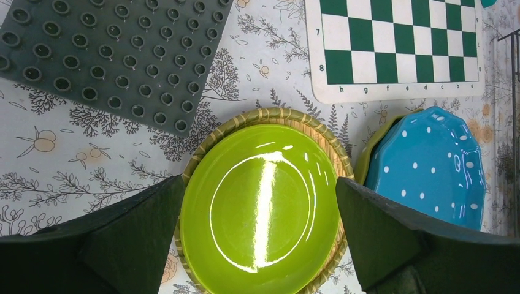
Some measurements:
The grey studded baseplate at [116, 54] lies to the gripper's left.
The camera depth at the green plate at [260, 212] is 23.1 cm.
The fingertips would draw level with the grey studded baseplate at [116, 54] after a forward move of 9.1 cm.
